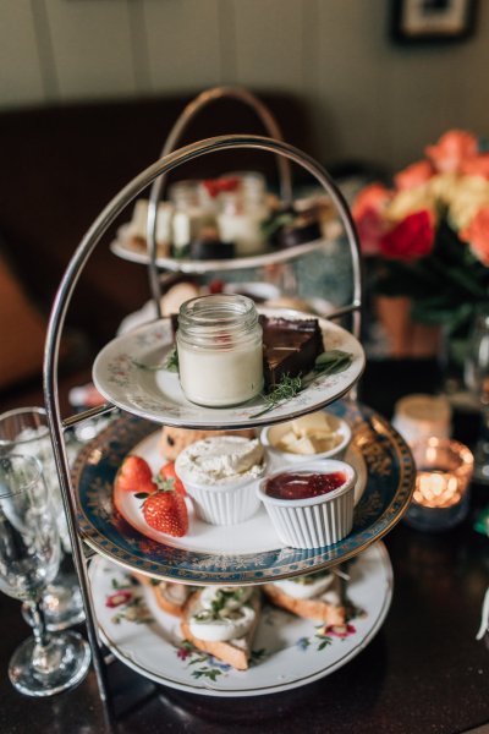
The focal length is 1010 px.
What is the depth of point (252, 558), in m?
0.663
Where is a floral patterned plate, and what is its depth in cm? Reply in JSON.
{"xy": [258, 536], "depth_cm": 68.9}
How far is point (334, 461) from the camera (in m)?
0.693
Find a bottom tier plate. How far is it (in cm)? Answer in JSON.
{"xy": [272, 640], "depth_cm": 73.4}
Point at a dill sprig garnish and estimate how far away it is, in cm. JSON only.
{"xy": [305, 382], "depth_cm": 66.7}
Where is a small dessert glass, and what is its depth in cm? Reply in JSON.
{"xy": [219, 350], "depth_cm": 62.5}
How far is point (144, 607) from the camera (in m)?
0.767
